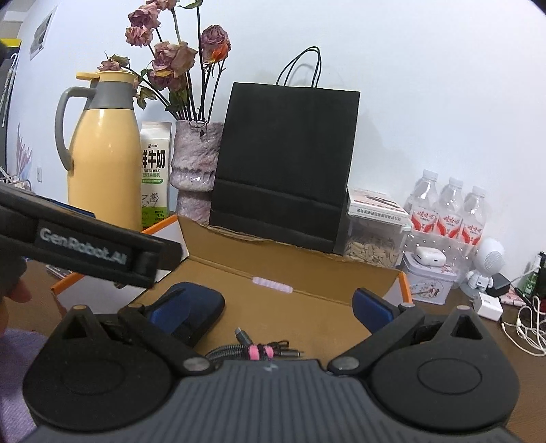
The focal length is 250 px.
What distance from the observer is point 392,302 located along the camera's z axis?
268mm

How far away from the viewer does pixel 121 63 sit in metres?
0.43

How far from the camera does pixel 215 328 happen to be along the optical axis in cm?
26.4

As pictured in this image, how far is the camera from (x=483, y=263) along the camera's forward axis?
396 millimetres

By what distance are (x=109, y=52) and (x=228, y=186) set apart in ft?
2.50

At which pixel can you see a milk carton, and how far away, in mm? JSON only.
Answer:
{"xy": [155, 173], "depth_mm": 487}

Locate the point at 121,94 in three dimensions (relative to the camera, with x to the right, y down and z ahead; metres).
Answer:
(-0.233, -0.205, 0.301)

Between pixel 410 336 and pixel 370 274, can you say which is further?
pixel 370 274

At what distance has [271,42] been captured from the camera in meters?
0.47

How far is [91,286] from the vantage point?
8.63 inches

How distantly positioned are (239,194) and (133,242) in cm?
40.2

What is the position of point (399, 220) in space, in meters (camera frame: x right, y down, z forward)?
(0.194, -0.012, 0.358)

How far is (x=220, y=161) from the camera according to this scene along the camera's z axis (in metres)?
0.48

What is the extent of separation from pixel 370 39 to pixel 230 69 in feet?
1.09

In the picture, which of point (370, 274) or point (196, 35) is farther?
point (196, 35)

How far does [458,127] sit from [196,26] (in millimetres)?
685

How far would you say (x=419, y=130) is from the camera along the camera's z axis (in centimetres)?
43.3

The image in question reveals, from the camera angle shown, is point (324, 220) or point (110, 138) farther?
point (324, 220)
